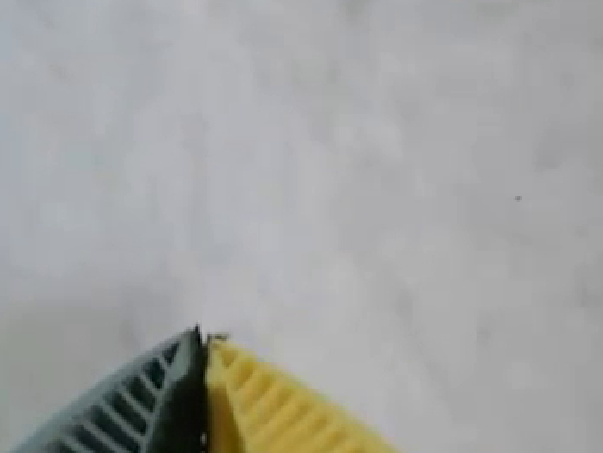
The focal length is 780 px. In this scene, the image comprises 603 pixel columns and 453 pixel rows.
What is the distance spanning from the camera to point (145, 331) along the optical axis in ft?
0.468

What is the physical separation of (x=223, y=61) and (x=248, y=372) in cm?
6.5

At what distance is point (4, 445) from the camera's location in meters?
0.138

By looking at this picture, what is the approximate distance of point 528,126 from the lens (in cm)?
15.2

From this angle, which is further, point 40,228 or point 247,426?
point 40,228

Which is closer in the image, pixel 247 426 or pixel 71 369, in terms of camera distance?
pixel 247 426

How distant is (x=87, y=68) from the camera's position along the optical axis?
151mm

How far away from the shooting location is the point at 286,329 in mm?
144

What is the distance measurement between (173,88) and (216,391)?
0.210 ft

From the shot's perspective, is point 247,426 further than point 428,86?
No

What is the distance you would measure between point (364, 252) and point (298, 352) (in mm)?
22

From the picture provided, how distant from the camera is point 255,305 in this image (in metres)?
0.144

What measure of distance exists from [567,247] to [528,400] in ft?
0.096

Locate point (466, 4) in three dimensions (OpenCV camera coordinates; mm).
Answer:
(32, -44, 156)

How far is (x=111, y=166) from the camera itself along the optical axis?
0.485 feet

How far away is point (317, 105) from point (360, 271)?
0.109 feet

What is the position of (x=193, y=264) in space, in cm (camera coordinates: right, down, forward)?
(-2.0, 0.7, 14.5)

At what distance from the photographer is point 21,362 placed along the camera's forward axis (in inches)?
5.54

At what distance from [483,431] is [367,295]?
1.24 inches

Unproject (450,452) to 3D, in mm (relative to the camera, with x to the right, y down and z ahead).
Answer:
(27, 40, 141)

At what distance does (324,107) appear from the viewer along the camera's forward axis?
0.151 m
